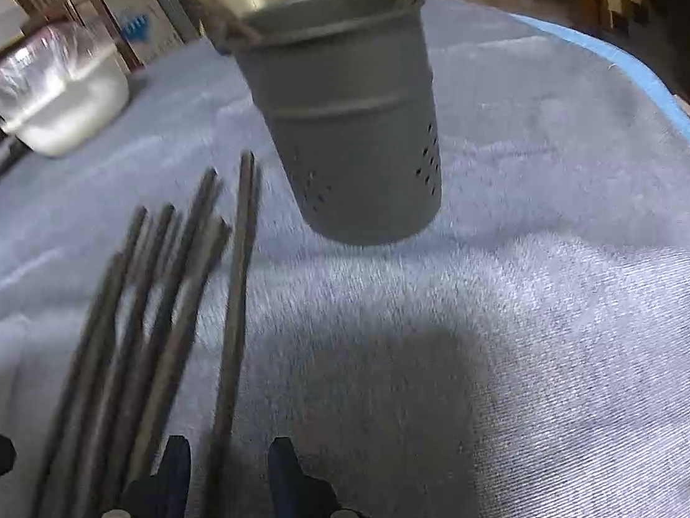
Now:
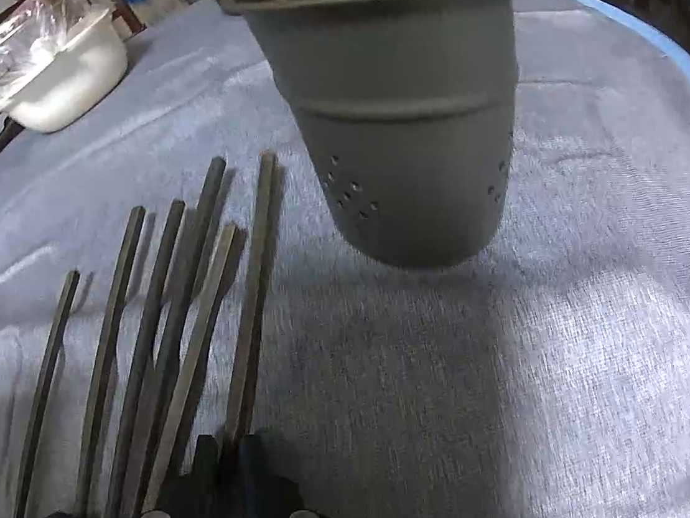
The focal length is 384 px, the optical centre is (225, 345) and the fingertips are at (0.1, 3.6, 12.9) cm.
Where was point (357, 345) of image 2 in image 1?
[320, 301]
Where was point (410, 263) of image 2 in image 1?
[363, 241]
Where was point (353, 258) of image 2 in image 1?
[317, 240]
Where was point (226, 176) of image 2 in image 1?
[215, 185]
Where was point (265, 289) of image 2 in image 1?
[247, 271]
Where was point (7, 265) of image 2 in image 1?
[13, 267]
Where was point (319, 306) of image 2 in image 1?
[288, 272]
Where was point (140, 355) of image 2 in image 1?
[132, 325]
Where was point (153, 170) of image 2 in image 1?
[153, 184]
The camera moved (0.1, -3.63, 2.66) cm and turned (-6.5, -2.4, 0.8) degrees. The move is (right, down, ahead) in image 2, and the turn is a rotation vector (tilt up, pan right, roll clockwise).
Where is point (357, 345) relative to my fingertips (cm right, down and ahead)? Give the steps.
In image 1: (320, 301)
Lens distortion: small
With the camera's turn undone = (320, 301) rotated by (6.5, 2.4, -0.8) degrees = (338, 254)
Parallax in y = 254 - 345 = -91 px
Pixels from centre = 254 - 345 = -91 px
Depth = (focal length * move down - pixels from centre * move ahead) / parallax = (384 * (-3.63) - (-91) * 2.66) / (-91) = (-1393.92 - (-242.06)) / (-91) = -1151.86 / (-91) = 12.7 cm
Right of the camera ≈ 4.5 cm
Down from the camera ≈ 0.0 cm
Offset = (right, down, depth) - fingertips = (4.5, 0.0, 12.7) - (0.1, 3.6, 12.9) = (4.4, -3.6, -0.2) cm
Between the fingers? no
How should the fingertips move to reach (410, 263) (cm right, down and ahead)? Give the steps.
In image 1: (363, 241)
Lens distortion: noticeable, but triangulation still works here
With the camera's turn undone = (363, 241) rotated by (6.5, 2.4, -0.8) degrees = (385, 188)
Parallax in y = 188 - 263 = -75 px
Pixels from centre = 188 - 345 = -157 px
Depth = (focal length * move down - pixels from centre * move ahead) / parallax = (384 * (-3.63) - (-157) * 2.66) / (-75) = (-1393.92 - (-417.62)) / (-75) = -976.3 / (-75) = 13.0 cm
Right of the camera ≈ 7.0 cm
Down from the camera ≈ -3.1 cm
Offset = (right, down, depth) - fingertips = (7.0, -3.1, 13.0) - (0.1, 3.6, 12.9) = (6.9, -6.7, 0.1) cm
Between the fingers? no
